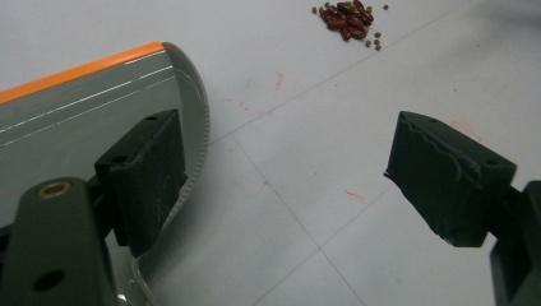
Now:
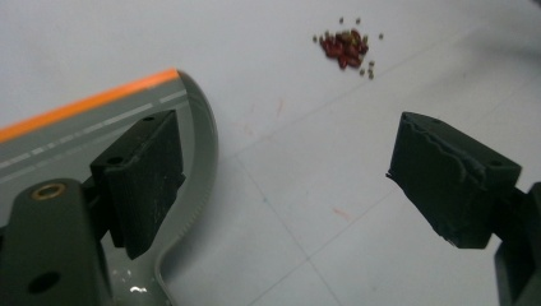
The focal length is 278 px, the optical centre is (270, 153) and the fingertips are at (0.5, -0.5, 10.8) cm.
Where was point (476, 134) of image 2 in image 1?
[493, 110]
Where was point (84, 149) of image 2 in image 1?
[56, 126]
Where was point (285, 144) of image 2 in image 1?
[286, 121]
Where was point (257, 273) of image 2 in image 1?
[260, 267]
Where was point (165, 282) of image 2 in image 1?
[148, 281]
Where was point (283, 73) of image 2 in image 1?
[282, 45]
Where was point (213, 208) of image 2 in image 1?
[206, 193]
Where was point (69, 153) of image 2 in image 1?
[39, 131]
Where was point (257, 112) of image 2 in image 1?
[253, 87]
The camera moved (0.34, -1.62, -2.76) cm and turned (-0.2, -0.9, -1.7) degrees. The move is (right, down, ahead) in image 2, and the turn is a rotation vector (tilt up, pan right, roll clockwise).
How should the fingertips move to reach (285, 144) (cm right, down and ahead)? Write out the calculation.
Match in image 1: (286, 121)
Lens distortion: small
Without the rotation = (286, 121) rotated by (0.2, 0.9, 1.7) degrees = (291, 121)
Disparity in y = 121 - 144 = -23 px
Pixels from centre = 121 - 153 = -32 px
Depth = (focal length * move down - pixels from centre * move ahead) / disparity = (278 * (-1.62) - (-32) * (-2.76)) / (-23) = (-450.36 - 88.32) / (-23) = -538.68 / (-23) = 23.4 cm
Right of the camera = (x - centre x) * depth / focal length = (285 - 270) * 23.4 / 278 = 1.3 cm
Down from the camera = (y - centre y) * depth / focal length = (144 - 153) * 23.4 / 278 = -0.8 cm
From the fingertips = (right, down, depth) - fingertips = (1.3, -0.8, 23.4) - (0.5, -0.5, 10.8) = (0.8, -0.3, 12.6) cm
Would closing now pinch that exact spot? no
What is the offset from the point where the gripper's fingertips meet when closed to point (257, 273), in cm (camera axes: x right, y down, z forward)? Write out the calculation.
Match in image 1: (260, 267)
Lens distortion: small
Without the rotation = (260, 267) rotated by (0.2, 0.9, 1.7) degrees = (261, 266)
Disparity in y = 266 - 273 = -7 px, too small to triangulate
Depth: about 17.8 cm
Right of the camera = (x - centre x) * depth / focal length = (257 - 270) * 17.8 / 278 = -0.8 cm
Down from the camera = (y - centre y) * depth / focal length = (273 - 153) * 17.8 / 278 = 7.7 cm
From the fingertips = (right, down, depth) - fingertips = (-0.8, 7.7, 17.8) - (0.5, -0.5, 10.8) = (-1.3, 8.2, 7.0) cm
Would closing now pinch that exact spot? no
